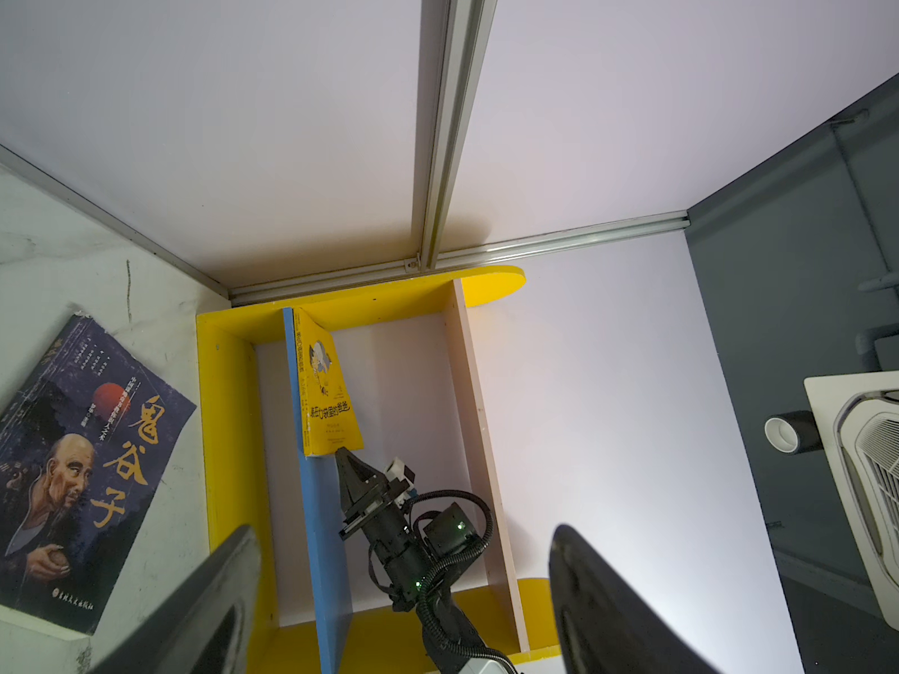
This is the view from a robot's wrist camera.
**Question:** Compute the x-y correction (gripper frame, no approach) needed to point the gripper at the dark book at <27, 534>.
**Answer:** left by 27.0 cm, down by 15.5 cm

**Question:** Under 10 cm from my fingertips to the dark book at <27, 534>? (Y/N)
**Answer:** N

